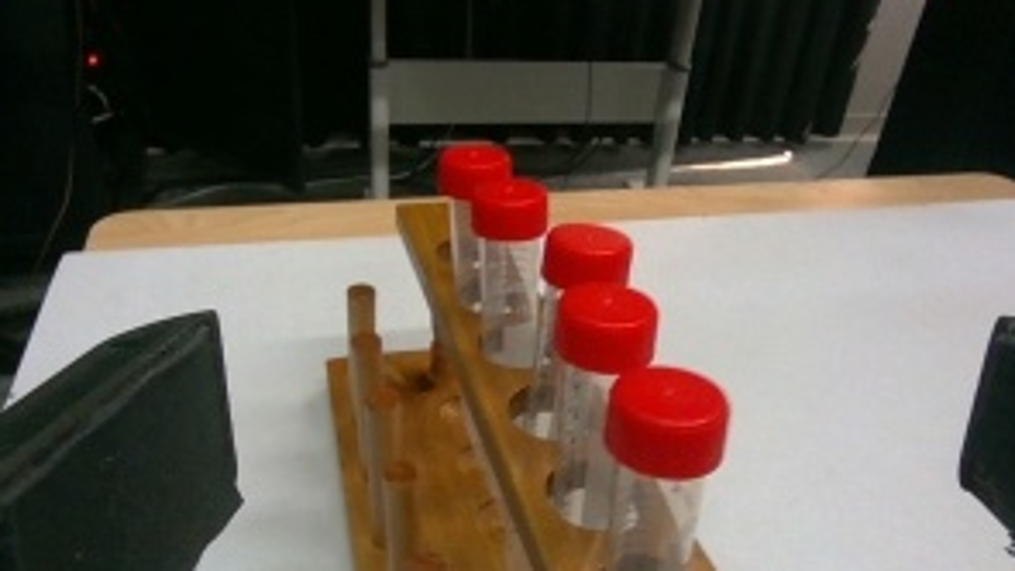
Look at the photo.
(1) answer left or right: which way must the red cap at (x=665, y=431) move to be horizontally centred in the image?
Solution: Left
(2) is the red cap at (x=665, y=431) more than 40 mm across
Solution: Nope
